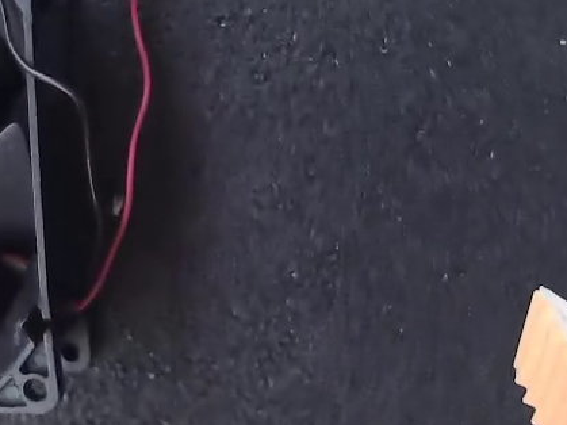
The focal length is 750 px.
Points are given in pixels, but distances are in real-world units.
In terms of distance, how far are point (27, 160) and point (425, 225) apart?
0.285 ft

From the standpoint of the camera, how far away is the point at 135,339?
6.45 inches

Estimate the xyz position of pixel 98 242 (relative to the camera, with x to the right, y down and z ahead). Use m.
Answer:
(-0.041, 0.007, 0.161)

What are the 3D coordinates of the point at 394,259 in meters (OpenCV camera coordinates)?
(0.025, 0.010, 0.165)

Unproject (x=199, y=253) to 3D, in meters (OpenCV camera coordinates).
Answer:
(-0.018, 0.009, 0.163)

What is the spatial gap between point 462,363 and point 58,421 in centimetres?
9.6

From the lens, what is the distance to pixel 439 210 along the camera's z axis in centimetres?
16.5

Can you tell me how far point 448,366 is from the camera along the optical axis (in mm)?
167

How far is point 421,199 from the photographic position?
0.17 metres

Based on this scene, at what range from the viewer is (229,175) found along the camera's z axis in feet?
0.53

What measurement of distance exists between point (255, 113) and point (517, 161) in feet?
0.20

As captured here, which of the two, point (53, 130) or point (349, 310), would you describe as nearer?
point (53, 130)

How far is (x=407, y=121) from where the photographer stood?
0.16m

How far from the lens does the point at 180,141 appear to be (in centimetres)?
16.2

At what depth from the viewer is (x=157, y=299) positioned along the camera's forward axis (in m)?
0.16

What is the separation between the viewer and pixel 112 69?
0.527 feet

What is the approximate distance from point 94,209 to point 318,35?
63 millimetres

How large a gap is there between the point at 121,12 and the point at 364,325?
89mm

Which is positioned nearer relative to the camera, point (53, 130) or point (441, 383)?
point (53, 130)

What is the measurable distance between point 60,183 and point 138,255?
2.8cm
